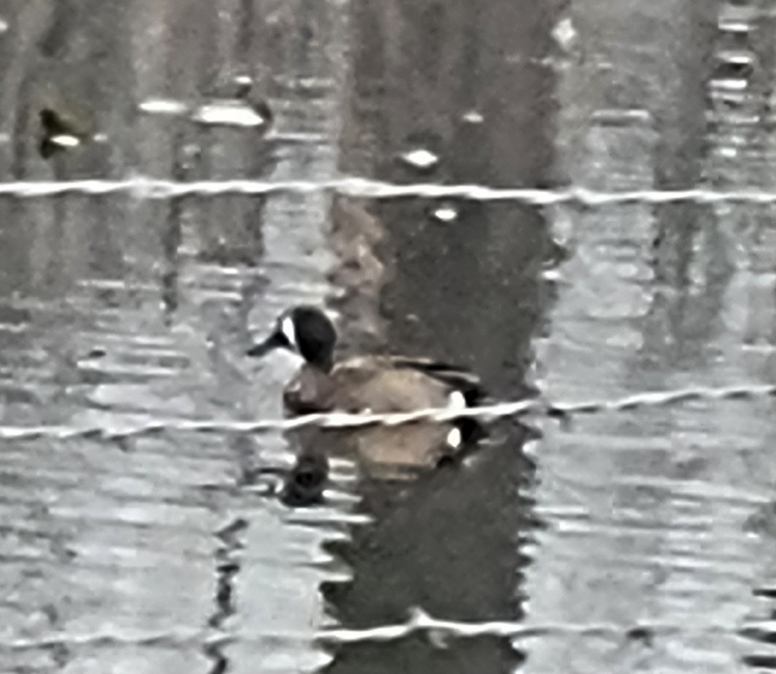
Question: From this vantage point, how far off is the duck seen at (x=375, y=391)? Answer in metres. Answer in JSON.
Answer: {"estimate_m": 2.84}

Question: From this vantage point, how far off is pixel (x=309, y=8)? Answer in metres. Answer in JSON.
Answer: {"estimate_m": 2.73}

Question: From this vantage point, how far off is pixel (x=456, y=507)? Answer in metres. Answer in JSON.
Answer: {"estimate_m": 2.88}

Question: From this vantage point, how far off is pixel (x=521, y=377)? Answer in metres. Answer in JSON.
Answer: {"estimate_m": 2.85}

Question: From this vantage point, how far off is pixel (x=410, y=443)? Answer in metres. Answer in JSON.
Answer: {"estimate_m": 2.87}

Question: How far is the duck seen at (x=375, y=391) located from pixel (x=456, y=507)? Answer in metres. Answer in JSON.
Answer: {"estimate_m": 0.22}

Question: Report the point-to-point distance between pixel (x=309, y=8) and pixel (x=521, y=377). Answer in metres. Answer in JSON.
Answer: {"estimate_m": 0.63}

